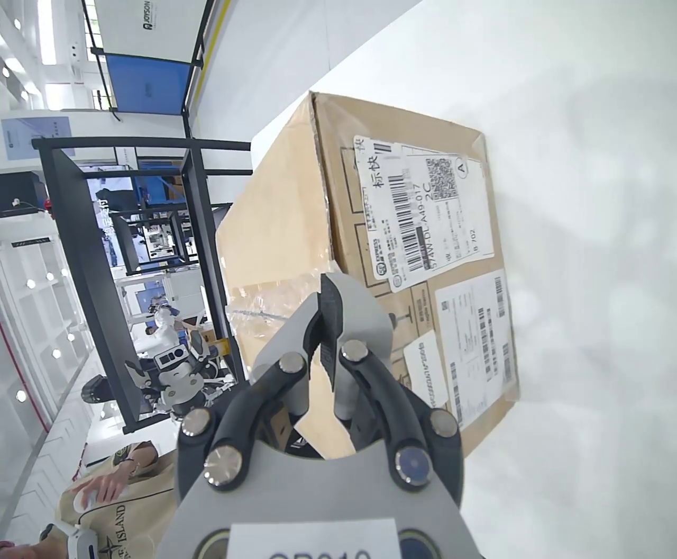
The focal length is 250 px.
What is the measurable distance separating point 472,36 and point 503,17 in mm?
26

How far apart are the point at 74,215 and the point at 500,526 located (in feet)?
3.418

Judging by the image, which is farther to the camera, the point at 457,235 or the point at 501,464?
the point at 501,464

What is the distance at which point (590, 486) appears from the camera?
0.602 feet

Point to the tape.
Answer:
(264,307)

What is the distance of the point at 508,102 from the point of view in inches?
7.01

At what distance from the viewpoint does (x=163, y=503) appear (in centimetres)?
74.3

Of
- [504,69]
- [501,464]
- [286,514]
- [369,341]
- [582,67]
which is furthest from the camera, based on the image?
[501,464]

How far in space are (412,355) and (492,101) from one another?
20.4 centimetres

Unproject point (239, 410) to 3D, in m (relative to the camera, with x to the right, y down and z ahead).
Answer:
(-0.024, 0.035, 0.067)

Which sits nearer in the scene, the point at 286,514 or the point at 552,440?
the point at 286,514

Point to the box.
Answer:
[274, 223]

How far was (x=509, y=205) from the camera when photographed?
197 millimetres

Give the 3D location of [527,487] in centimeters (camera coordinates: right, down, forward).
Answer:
(19.4, 20.5, 23.3)

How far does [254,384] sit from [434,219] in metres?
0.147

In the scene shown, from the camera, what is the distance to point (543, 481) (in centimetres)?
21.8

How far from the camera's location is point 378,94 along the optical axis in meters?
0.280

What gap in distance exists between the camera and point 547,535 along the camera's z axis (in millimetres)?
220

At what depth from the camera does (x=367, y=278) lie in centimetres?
14.2
